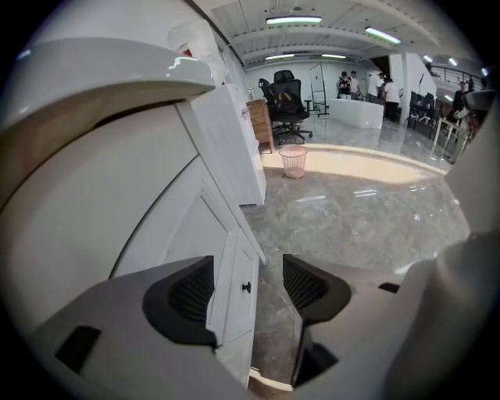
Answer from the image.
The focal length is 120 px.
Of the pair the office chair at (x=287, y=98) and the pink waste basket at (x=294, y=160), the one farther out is the office chair.
